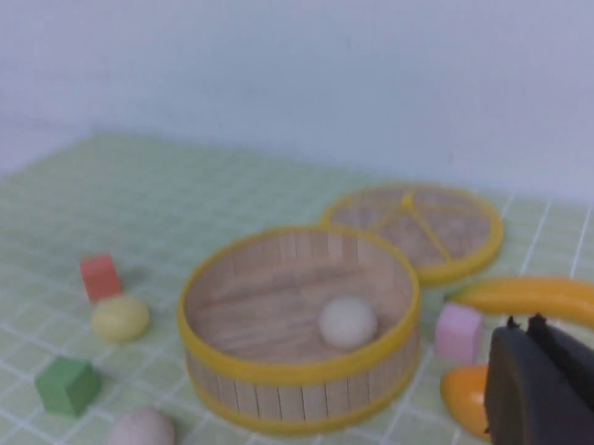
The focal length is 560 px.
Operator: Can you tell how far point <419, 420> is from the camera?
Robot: Close to 43.9 centimeters.
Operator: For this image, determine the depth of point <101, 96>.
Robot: Looks like 107.0 centimeters.
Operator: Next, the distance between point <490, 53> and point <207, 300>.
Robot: About 44.8 centimeters apart.
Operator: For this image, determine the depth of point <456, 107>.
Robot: Roughly 73.4 centimeters from the viewpoint.
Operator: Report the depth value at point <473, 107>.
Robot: Depth: 72.3 centimeters.
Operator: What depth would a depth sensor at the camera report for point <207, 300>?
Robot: That's 53.6 centimeters.
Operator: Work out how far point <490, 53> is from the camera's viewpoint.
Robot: 68.1 centimeters or so.
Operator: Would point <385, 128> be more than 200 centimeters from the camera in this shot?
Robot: Nope.
